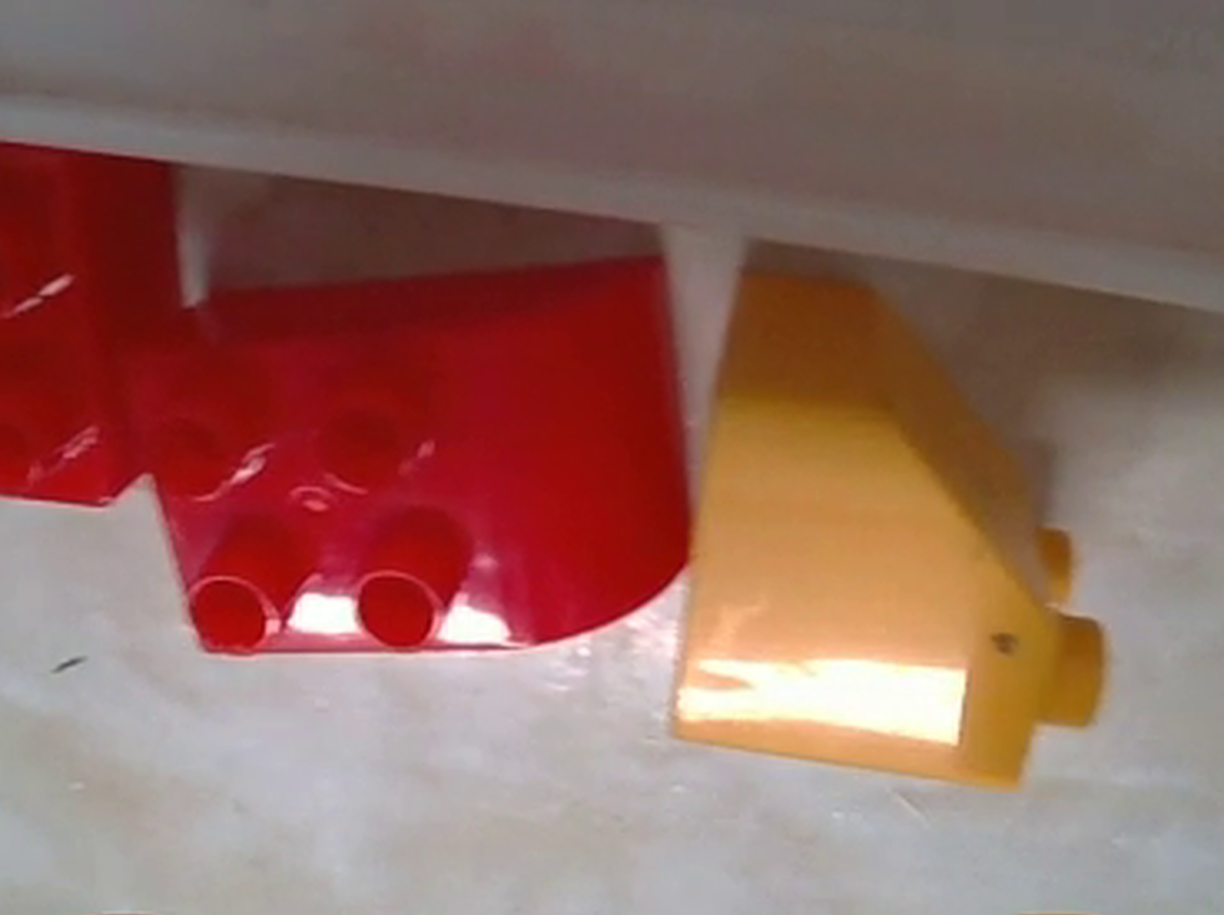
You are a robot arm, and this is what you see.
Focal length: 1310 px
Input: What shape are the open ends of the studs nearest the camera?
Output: Round, like short tubes
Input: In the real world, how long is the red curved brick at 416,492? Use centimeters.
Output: 5 cm
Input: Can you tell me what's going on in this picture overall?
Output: A few toy building bricks, red ones on the left and an orange-yellow one on the right, sit on a pale, mottled surface. A whitish edge or panel runs across the top of the view, just behind them.
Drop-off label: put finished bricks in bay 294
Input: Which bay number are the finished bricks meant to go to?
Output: The finished bricks should go to bay 294.
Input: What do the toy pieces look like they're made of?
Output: They seem to be made of shiny, hard plastic.
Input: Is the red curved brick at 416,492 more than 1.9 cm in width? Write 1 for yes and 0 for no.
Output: 1
